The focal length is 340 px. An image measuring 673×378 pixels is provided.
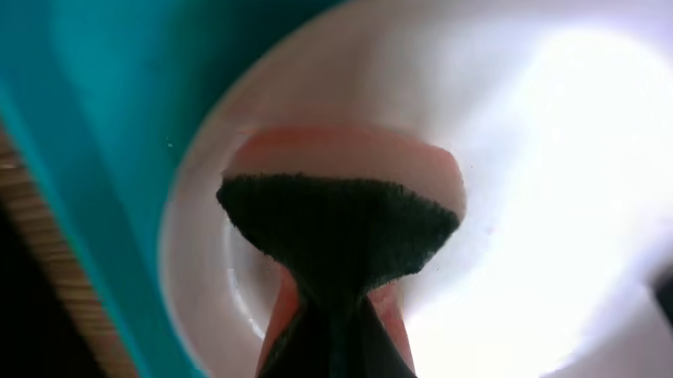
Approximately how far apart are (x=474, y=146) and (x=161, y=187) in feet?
0.369

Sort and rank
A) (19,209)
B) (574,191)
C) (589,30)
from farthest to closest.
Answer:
1. (19,209)
2. (574,191)
3. (589,30)

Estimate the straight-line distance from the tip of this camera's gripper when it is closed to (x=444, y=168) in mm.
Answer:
57

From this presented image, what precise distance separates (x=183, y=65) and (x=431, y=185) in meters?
0.089

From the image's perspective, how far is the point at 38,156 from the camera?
4.32 inches

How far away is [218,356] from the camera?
16.9cm

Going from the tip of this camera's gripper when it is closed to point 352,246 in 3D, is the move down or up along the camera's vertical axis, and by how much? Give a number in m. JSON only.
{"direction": "up", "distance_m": 0.022}

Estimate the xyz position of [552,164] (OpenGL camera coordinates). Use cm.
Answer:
(7.1, 0.9, -11.3)

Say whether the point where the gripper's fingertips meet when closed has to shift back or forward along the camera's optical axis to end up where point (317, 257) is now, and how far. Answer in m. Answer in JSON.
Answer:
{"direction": "back", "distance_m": 0.022}

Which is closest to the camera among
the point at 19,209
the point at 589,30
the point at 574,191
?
the point at 589,30

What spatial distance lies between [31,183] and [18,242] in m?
0.032

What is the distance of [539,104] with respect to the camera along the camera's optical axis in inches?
4.11

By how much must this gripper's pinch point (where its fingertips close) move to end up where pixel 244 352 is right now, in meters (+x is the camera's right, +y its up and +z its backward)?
(-0.045, -0.046, -0.070)

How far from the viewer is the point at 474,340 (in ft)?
0.501

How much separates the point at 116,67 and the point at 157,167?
1.38 inches

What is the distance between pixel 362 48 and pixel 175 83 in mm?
61

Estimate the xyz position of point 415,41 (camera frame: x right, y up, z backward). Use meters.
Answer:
(0.021, 0.041, -0.094)

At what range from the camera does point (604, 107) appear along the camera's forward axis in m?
0.104

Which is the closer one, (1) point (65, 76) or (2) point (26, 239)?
(1) point (65, 76)

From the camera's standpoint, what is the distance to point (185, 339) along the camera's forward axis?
16.6 cm

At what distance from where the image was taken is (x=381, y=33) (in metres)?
0.094

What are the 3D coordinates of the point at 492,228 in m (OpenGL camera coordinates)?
(0.057, -0.014, -0.126)

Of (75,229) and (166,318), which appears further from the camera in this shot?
(166,318)

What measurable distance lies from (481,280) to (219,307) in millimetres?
114

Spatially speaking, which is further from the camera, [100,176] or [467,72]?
[100,176]

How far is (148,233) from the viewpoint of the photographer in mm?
138

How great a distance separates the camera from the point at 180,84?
0.110 m
